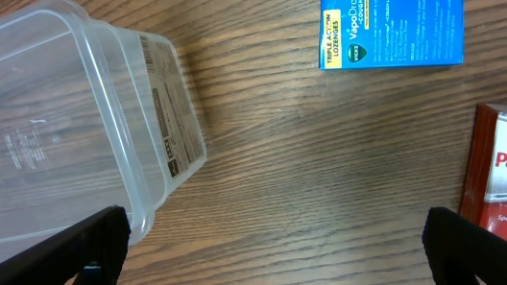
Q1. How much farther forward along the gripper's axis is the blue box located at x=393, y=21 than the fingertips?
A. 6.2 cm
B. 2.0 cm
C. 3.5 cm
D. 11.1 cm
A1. D

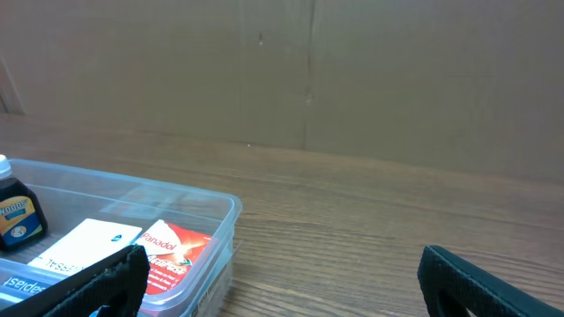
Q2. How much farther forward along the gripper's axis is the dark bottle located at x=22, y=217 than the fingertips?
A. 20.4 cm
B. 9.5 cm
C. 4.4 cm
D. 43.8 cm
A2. A

